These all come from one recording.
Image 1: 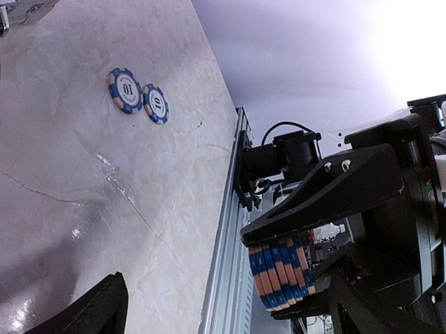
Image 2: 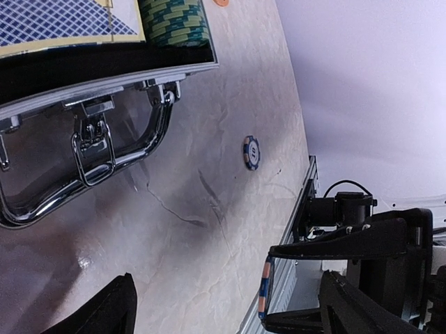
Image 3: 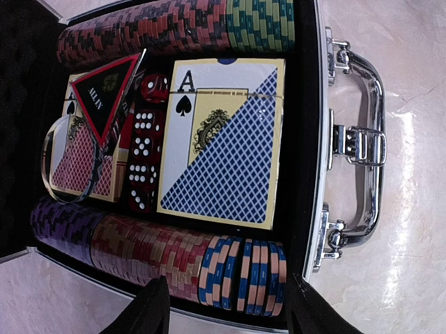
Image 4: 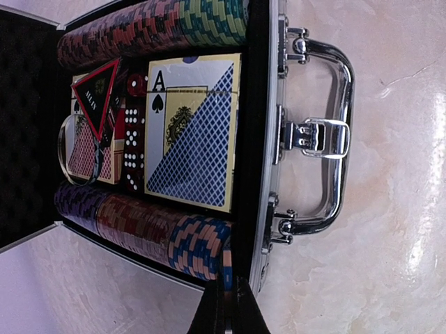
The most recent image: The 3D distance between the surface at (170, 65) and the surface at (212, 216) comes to 9.6 centimeters.
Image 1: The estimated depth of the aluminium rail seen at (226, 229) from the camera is 31.6 centimeters.
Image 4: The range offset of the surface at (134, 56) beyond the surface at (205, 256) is 2.5 centimeters.
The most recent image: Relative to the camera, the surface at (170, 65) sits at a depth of 14.1 centimeters.
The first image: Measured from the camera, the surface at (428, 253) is 8.5 centimeters away.
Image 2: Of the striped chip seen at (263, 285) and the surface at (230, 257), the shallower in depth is the striped chip seen at (263, 285).
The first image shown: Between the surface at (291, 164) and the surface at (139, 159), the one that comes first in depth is the surface at (139, 159).
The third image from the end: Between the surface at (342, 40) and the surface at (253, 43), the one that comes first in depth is the surface at (253, 43).
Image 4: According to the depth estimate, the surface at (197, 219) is 14.3 centimeters from the camera.
